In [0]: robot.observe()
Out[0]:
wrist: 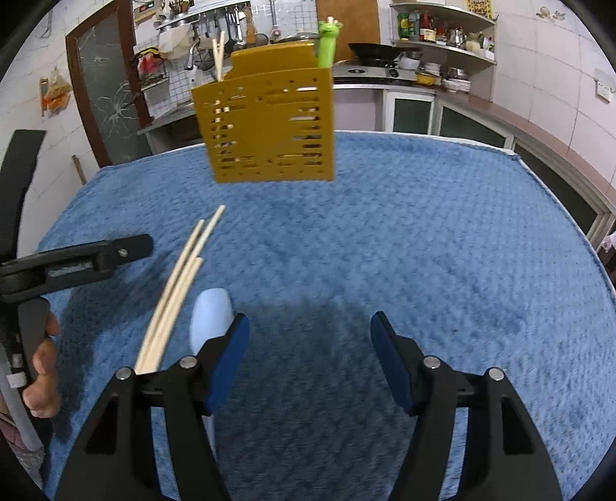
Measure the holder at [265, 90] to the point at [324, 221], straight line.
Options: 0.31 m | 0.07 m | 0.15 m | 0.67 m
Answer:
0.15 m
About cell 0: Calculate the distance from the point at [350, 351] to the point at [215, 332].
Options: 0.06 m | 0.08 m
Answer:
0.08 m
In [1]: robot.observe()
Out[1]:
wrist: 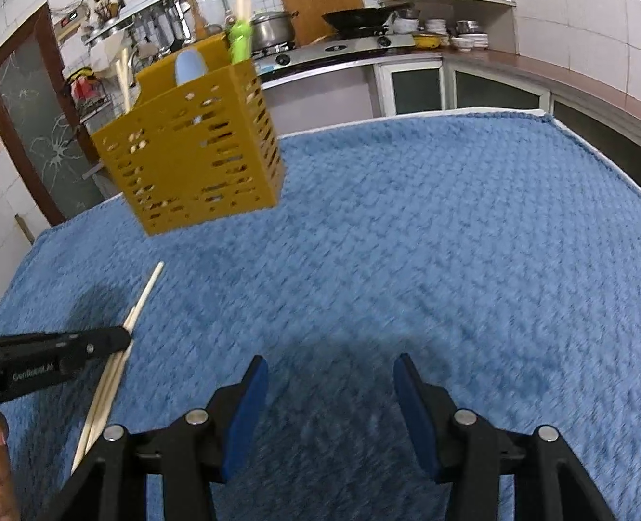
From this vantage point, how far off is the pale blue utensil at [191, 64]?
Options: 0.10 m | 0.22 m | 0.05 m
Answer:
0.22 m
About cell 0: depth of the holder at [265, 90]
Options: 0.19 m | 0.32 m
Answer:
0.19 m
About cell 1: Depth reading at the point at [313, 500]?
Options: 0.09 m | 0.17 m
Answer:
0.09 m
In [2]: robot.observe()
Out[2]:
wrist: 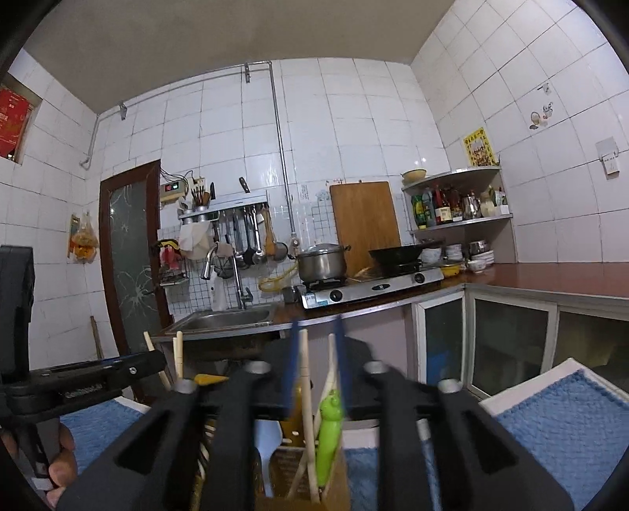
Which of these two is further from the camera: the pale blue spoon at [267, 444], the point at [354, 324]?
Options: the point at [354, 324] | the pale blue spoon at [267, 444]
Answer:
the point at [354, 324]
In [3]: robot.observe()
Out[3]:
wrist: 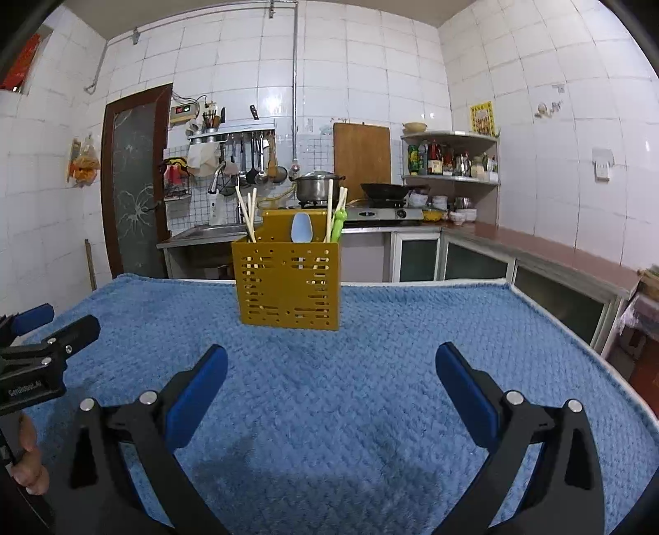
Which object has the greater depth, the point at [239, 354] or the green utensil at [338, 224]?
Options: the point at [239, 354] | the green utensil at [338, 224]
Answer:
the green utensil at [338, 224]
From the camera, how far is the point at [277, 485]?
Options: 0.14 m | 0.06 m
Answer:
0.14 m
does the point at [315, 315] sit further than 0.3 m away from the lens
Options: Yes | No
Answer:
Yes
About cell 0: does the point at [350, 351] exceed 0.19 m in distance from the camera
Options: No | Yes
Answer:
No
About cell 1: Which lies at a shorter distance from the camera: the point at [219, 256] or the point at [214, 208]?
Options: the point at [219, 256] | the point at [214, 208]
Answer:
the point at [219, 256]
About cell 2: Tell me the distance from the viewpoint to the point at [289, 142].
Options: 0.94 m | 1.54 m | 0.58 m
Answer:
1.54 m
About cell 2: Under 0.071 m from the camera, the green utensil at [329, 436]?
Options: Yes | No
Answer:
No
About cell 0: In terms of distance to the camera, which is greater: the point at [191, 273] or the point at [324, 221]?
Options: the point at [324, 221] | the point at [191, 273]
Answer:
the point at [324, 221]
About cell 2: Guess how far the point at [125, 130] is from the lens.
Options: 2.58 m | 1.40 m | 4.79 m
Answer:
1.40 m
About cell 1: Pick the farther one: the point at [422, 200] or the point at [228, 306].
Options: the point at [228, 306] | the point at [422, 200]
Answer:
the point at [422, 200]
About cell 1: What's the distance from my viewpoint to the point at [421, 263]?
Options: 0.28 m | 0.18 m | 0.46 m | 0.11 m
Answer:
0.18 m
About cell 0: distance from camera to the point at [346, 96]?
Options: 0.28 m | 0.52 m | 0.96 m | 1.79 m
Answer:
0.96 m
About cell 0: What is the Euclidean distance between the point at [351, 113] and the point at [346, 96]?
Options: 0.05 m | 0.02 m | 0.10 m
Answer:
0.10 m
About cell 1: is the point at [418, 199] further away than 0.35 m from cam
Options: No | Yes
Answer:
No
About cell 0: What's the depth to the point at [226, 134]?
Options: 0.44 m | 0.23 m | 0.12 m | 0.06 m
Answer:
0.23 m
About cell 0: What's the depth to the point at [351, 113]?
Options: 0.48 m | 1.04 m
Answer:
1.04 m
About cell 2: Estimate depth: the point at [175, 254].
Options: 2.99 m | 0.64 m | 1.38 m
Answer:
1.38 m
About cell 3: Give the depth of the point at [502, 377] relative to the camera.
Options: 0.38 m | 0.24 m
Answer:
0.24 m
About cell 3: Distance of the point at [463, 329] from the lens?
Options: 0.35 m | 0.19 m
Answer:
0.35 m
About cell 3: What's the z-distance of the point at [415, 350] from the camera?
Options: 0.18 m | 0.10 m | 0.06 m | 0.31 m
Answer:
0.31 m
